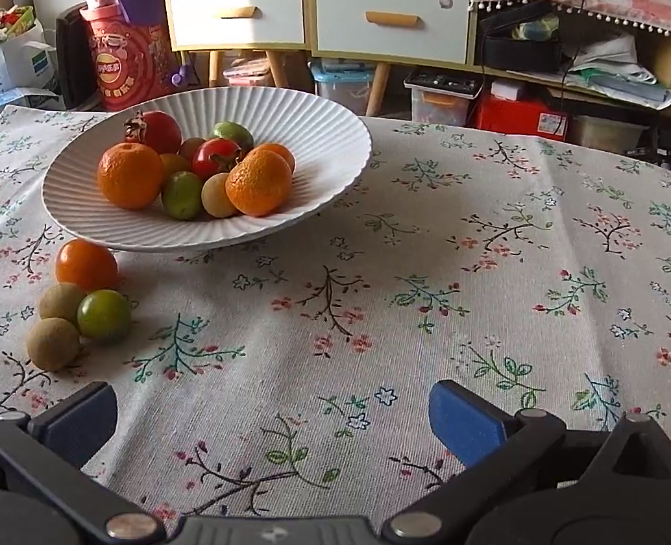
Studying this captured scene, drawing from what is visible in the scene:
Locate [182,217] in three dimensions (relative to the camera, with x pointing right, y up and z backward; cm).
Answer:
(-9.0, 3.3, -27.5)

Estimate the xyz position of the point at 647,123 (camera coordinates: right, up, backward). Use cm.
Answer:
(81.5, 37.3, -101.2)

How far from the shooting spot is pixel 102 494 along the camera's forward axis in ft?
0.192

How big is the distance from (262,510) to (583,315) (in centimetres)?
17.8

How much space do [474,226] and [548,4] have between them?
91.3 centimetres

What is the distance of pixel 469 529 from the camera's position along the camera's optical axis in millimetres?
57

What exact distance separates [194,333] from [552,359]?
6.68 inches

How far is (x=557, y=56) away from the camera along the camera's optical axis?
95.5 centimetres

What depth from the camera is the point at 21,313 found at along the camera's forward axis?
0.755 feet

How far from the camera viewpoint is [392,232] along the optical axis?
0.939 ft

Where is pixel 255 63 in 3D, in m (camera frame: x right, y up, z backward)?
(-0.203, 0.561, -1.197)

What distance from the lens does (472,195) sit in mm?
319

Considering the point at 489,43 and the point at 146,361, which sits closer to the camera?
the point at 146,361

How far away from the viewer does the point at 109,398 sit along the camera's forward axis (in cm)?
11.0

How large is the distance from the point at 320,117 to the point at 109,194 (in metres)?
0.156

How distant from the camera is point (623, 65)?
0.937 meters

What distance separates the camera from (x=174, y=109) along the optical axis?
35.0cm

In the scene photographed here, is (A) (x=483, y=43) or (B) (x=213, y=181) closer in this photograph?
(B) (x=213, y=181)

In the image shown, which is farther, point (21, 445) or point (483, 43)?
point (483, 43)

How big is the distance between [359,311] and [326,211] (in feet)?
0.306

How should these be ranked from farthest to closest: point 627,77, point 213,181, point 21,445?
point 627,77 → point 213,181 → point 21,445

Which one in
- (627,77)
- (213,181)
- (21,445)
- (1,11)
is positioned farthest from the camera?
(1,11)

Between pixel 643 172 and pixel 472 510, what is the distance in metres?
0.402
